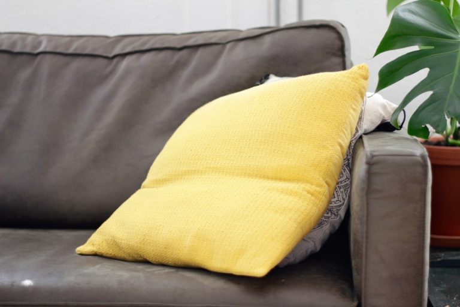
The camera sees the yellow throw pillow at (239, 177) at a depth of 1.59 m.
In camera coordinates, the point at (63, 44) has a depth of 2.13 m.
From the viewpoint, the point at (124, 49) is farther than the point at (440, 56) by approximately 0.37 m.
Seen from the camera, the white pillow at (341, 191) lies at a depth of 1.67 m.
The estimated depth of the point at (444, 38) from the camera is 1.73 m.
